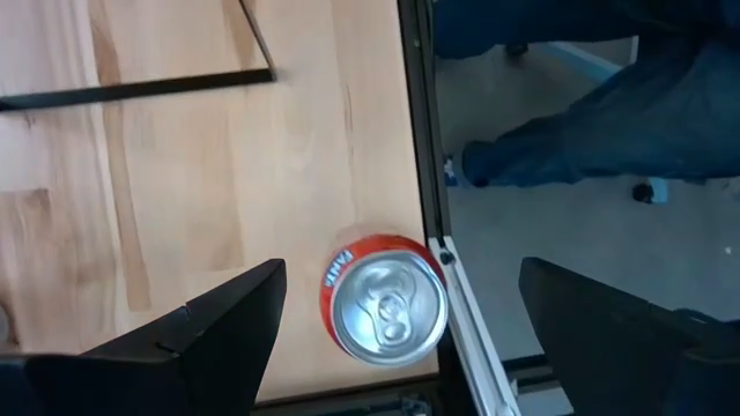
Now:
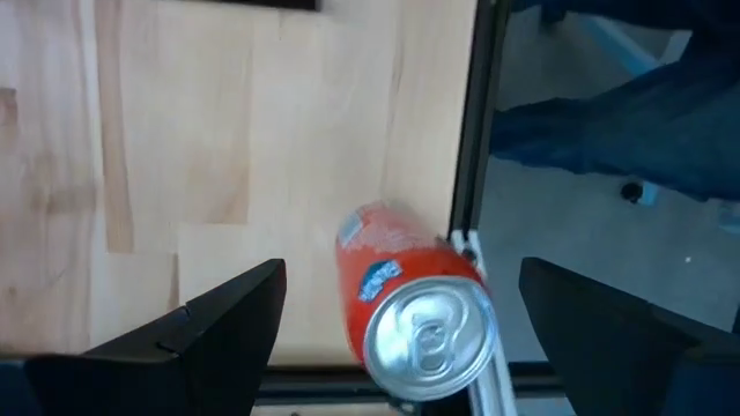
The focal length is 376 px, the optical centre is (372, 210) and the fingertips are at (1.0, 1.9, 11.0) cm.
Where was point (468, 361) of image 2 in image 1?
[430, 327]
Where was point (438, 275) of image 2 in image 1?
[381, 251]
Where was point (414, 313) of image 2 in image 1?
[370, 287]
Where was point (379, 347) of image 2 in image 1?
[349, 326]
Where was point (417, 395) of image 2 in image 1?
[390, 365]
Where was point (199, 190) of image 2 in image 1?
[199, 243]
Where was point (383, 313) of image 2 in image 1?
[345, 295]
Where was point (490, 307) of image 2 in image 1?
[435, 275]
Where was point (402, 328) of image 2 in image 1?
[364, 304]
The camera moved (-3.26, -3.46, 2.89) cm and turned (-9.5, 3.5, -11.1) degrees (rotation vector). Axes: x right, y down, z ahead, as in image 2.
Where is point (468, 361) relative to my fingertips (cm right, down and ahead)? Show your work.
Same point in image 1: (430, 327)
Lens distortion: small
With the camera's turn undone = (430, 327) rotated by (9.5, -3.5, 11.1) degrees = (388, 268)
Parallax in y = 268 − 361 = -93 px
Pixels from centre = 268 − 210 = 58 px
Depth = (focal length × move down − pixels from centre × move ahead) / parallax = (376 × (-3.46) − 58 × 2.89) / (-93) = (-1300.96 − 167.62) / (-93) = -1468.58 / (-93) = 15.8 cm
Right of the camera = (x − centre x) × depth / focal length = (468 − 372) × 15.8 / 376 = 4.0 cm
Down from the camera = (y − centre y) × depth / focal length = (361 − 210) × 15.8 / 376 = 6.3 cm
Offset = (right, down, depth) − fingertips = (4.0, 6.3, 15.8) − (1.0, 1.9, 11.0) = (3.0, 4.4, 4.8) cm
If I closed now, would that point be between the fingertips? no
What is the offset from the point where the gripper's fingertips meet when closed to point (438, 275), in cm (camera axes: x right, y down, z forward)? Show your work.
Same point in image 1: (381, 251)
Lens distortion: small
With the camera's turn undone = (381, 251) rotated by (9.5, -3.5, 11.1) degrees = (356, 188)
Parallax in y = 188 − 275 = -87 px
Pixels from centre = 188 − 210 = -22 px
Depth = (focal length × move down − pixels from centre × move ahead) / parallax = (376 × (-3.46) − (-22) × 2.89) / (-87) = (-1300.96 − (-63.58)) / (-87) = -1237.38 / (-87) = 14.2 cm
Right of the camera = (x − centre x) × depth / focal length = (438 − 372) × 14.2 / 376 = 2.5 cm
Down from the camera = (y − centre y) × depth / focal length = (275 − 210) × 14.2 / 376 = 2.5 cm
Offset = (right, down, depth) − fingertips = (2.5, 2.5, 14.2) − (1.0, 1.9, 11.0) = (1.5, 0.6, 3.2) cm
If I closed now, would that point be between the fingertips? no
